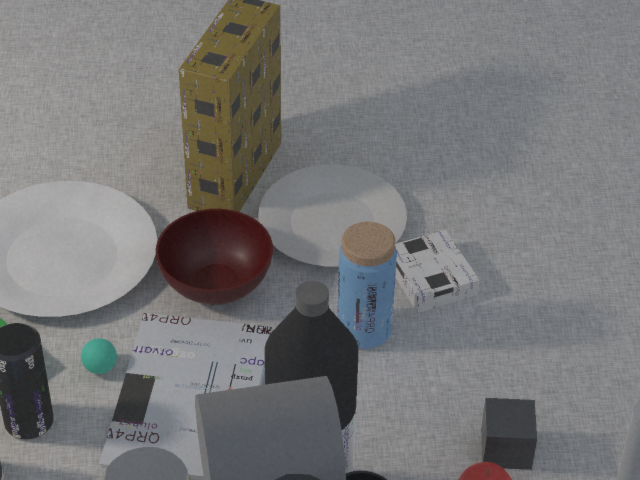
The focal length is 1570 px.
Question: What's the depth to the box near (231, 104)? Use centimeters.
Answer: Its depth is about 180 cm.

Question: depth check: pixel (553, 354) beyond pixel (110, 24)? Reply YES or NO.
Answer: NO

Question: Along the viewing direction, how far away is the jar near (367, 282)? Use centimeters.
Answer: Maybe 170 cm.

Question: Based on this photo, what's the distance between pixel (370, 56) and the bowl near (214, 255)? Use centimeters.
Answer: roughly 44 cm

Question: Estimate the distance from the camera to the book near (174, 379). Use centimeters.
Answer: 173 cm or so.

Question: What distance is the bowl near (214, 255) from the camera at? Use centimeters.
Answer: It's about 187 cm away.

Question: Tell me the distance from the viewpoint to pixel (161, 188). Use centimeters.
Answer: Roughly 197 cm from the viewpoint.

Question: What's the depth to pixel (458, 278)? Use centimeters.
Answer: About 182 cm from the camera.

